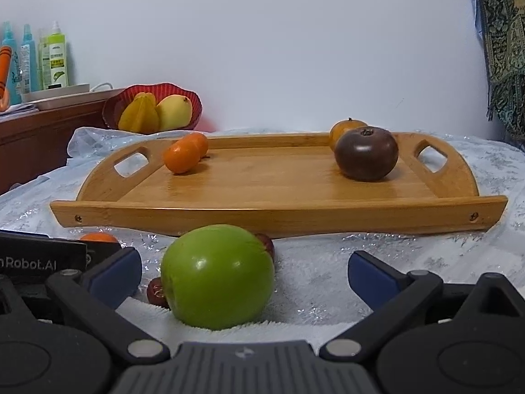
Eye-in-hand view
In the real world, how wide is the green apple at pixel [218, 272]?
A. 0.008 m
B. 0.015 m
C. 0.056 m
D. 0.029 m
C
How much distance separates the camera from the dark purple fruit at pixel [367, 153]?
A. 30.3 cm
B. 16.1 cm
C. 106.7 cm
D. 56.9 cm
A
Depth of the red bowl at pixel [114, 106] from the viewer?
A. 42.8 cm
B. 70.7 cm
B
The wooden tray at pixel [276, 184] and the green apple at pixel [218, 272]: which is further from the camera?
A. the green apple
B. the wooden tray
B
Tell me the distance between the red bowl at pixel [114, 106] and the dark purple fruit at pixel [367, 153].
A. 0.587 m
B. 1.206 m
A
